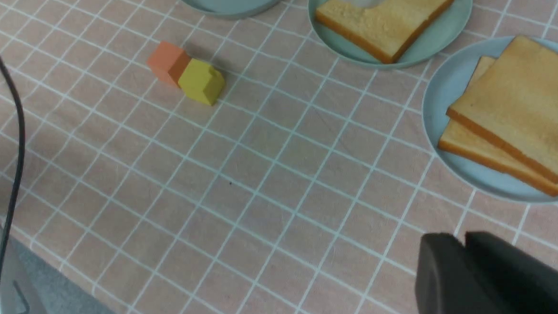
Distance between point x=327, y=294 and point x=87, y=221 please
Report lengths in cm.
27.1
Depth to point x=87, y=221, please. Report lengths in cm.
47.7
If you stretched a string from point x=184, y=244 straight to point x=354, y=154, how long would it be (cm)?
20.0
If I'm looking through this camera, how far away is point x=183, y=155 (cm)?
49.1
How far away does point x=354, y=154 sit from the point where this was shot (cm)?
45.7
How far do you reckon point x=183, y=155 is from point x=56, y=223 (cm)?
15.7
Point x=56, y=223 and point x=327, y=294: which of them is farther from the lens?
point x=56, y=223
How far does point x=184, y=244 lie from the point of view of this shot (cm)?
44.7
